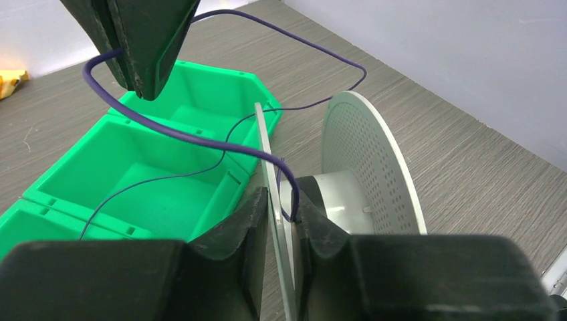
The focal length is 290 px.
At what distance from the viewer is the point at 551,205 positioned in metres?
0.341

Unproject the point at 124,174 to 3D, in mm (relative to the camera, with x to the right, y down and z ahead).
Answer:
(-209, 16, 379)

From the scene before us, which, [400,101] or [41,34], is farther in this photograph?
[41,34]

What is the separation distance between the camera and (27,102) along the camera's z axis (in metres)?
0.475

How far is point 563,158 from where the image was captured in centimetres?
39.5

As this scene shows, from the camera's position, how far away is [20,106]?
0.469 m

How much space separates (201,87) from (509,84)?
43.6cm

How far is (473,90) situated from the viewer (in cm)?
44.1

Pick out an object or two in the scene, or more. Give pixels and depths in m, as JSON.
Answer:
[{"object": "pale spool", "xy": [374, 154], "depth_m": 0.167}]

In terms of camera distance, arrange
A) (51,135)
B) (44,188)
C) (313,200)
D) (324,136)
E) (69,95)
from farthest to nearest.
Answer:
(69,95)
(51,135)
(44,188)
(324,136)
(313,200)

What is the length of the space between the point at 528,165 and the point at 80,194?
1.817ft

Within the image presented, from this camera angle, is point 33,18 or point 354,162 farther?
point 33,18

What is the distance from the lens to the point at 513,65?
385mm

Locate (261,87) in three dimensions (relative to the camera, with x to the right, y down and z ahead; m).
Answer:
(-0.030, -0.099, 0.385)

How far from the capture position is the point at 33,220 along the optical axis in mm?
272

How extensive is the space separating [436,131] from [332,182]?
0.292 meters

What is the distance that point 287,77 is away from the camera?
0.502 metres

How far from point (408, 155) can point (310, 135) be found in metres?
0.136
